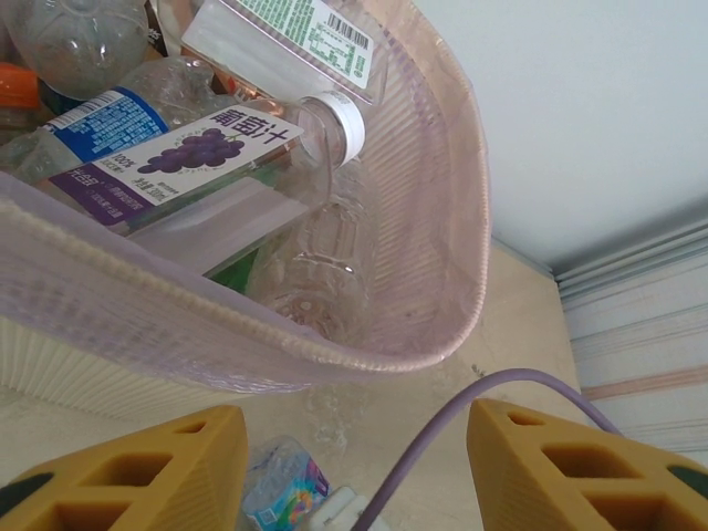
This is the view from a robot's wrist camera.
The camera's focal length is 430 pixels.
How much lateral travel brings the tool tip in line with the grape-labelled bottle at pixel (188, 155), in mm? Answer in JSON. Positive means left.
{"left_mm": 70}
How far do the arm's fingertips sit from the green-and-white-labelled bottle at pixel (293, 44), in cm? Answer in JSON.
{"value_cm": 20.5}
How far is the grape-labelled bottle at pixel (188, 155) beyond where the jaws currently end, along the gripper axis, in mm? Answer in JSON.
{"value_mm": 113}
